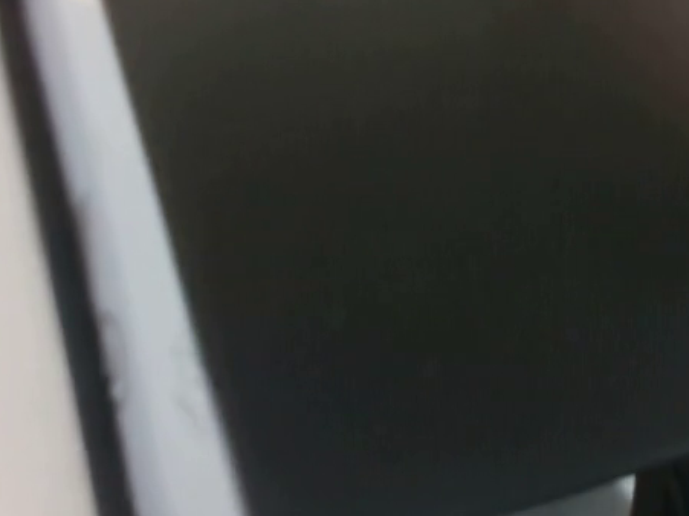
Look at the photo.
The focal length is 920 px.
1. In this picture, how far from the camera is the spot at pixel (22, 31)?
Around 0.117 m.
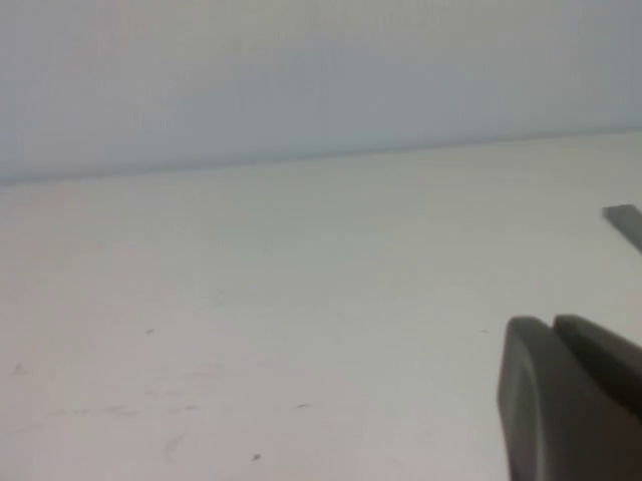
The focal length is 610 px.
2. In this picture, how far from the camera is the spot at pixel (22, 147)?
Around 0.748 m.
